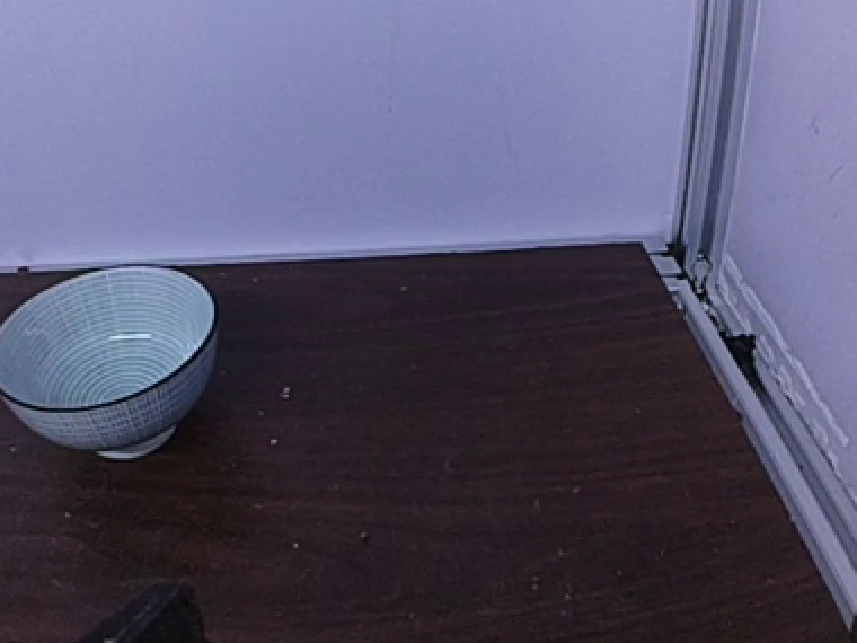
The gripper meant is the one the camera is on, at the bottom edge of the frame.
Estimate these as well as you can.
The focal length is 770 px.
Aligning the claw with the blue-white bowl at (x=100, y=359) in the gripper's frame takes 206 millimetres left and 108 millimetres down.
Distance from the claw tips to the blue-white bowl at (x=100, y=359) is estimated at 319 millimetres.
